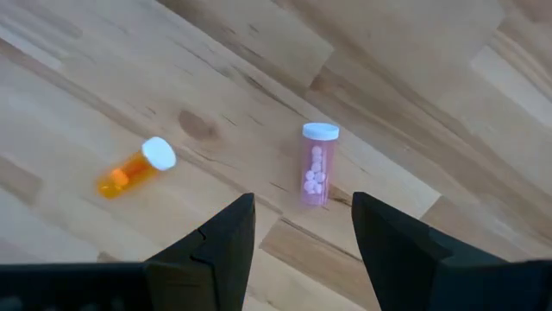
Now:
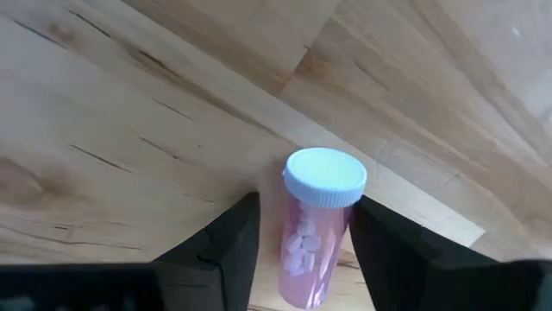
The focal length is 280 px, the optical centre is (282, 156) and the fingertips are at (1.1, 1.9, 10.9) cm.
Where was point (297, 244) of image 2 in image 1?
[311, 176]
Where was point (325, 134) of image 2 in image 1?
[323, 115]
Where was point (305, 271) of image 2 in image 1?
[316, 192]
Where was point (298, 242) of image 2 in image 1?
[312, 175]
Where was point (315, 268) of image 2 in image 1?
[321, 189]
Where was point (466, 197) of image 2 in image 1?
[418, 165]
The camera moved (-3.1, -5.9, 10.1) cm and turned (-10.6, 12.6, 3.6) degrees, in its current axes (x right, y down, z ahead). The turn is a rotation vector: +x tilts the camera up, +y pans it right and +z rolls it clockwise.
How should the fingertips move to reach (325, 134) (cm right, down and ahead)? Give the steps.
Same point in image 1: (323, 115)
Lens distortion: small
With the camera's turn undone = (323, 115) rotated by (10.6, -12.6, -3.6) degrees = (257, 60)
Parallax in y = 60 − 134 = -74 px
Pixels from centre = 60 − 156 = -96 px
Depth = (focal length × move down − pixels from centre × move ahead) / parallax = (280 × (-5.9) − (-96) × 10.1) / (-74) = (-1652 − (-969.6)) / (-74) = -682.4 / (-74) = 9.2 cm
Right of the camera = (x − centre x) × depth / focal length = (325 − 282) × 9.2 / 280 = 1.4 cm
Down from the camera = (y − centre y) × depth / focal length = (134 − 156) × 9.2 / 280 = -0.7 cm
From the fingertips = (right, down, depth) − fingertips = (1.4, -0.7, 9.2) − (1.1, 1.9, 10.9) = (0.3, -2.6, -1.7) cm
Between the fingers? no
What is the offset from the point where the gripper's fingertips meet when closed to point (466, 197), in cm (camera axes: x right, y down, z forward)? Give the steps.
Same point in image 1: (418, 165)
Lens distortion: small
With the camera's turn undone = (418, 165) rotated by (10.6, -12.6, -3.6) degrees = (348, 108)
Parallax in x = 348 − 466 = -118 px
Pixels from centre = 348 − 282 = 66 px
Depth = (focal length × move right − pixels from centre × move ahead) / parallax = (280 × (-3.1) − 66 × 10.1) / (-118) = (-868 − 666.6) / (-118) = -1534.6 / (-118) = 13.0 cm
Right of the camera = (x − centre x) × depth / focal length = (466 − 282) × 13.0 / 280 = 8.5 cm
Down from the camera = (y − centre y) × depth / focal length = (197 − 156) × 13.0 / 280 = 1.9 cm
From the fingertips = (right, down, depth) − fingertips = (8.5, 1.9, 13.0) − (1.1, 1.9, 10.9) = (7.4, 0.0, 2.1) cm
Between the fingers? no
